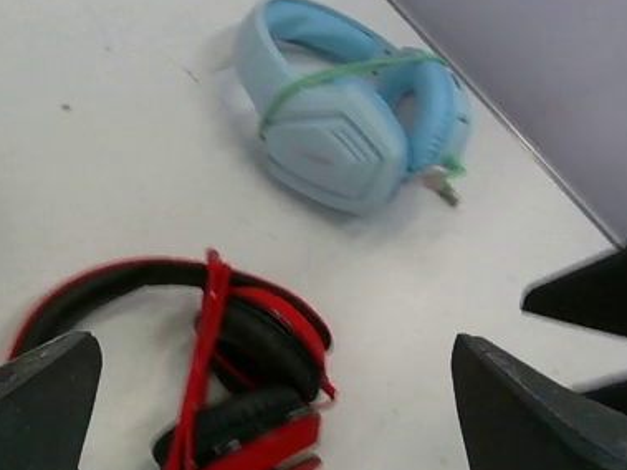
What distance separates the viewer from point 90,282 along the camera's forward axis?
37.9 centimetres

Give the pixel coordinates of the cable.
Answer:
(199, 369)

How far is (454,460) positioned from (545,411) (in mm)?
397

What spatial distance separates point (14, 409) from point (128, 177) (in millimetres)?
382

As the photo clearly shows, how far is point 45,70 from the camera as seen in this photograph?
489mm

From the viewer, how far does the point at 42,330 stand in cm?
35.6

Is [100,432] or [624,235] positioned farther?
[624,235]

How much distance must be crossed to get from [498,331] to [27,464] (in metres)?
0.480

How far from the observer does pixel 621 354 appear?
1.926 ft

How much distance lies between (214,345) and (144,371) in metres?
0.075

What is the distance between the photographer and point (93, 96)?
49.5cm

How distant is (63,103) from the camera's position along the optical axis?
0.481 metres

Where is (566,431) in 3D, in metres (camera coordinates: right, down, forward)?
(0.034, 0.027, 0.087)

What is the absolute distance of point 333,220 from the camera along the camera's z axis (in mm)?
530

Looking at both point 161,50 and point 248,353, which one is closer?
point 248,353

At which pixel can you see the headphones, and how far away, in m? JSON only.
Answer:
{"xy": [250, 444], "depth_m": 0.330}

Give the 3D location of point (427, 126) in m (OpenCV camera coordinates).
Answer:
(0.086, -0.081, 0.500)

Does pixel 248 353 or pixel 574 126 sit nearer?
pixel 248 353

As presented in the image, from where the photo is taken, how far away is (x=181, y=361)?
1.367 feet
